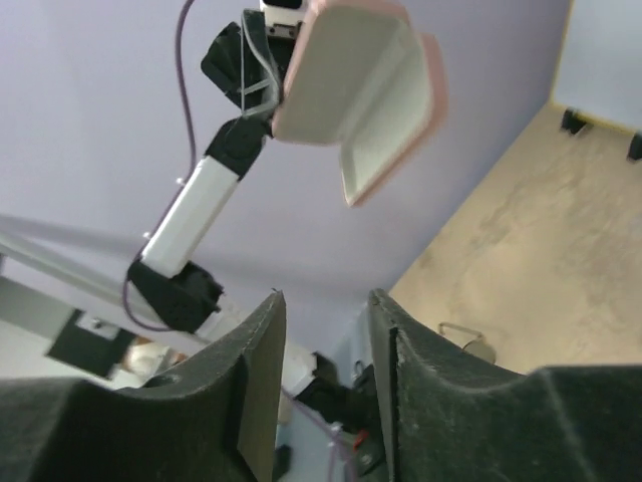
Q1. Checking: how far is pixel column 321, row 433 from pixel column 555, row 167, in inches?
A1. 25.6 in

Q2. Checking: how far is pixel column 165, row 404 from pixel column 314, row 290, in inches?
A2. 34.8 in

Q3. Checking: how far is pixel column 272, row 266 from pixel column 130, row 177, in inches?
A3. 13.8 in

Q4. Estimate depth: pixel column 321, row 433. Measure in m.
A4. 0.804 m

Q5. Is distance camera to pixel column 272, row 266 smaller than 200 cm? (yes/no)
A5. yes

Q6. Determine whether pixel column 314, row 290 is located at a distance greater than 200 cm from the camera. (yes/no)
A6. no

